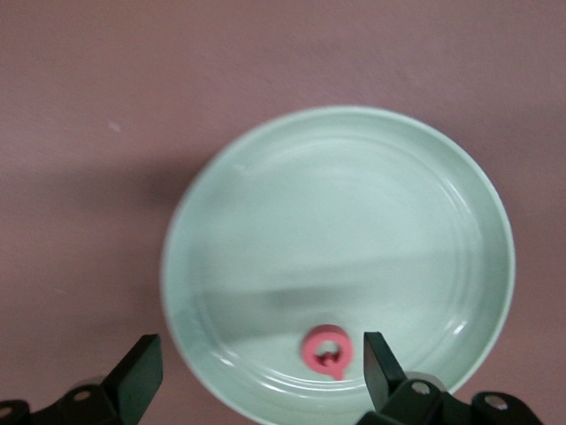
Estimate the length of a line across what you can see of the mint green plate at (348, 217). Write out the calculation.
True size ~ 19.9 cm
Edges: (167, 318), (503, 210)
Apparent size = sqrt((503 - 167)**2 + (318 - 210)**2) = 353 px
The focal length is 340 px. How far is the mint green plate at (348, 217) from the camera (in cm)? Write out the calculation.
Distance from the camera = focal length * true size / apparent size = 340 * 19.9 / 353 = 19.2 cm
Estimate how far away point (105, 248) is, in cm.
20.9
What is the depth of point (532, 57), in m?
0.19
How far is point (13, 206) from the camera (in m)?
0.20
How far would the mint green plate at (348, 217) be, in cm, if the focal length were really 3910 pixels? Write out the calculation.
Distance from the camera = focal length * true size / apparent size = 3910 * 19.9 / 353 = 220.4 cm
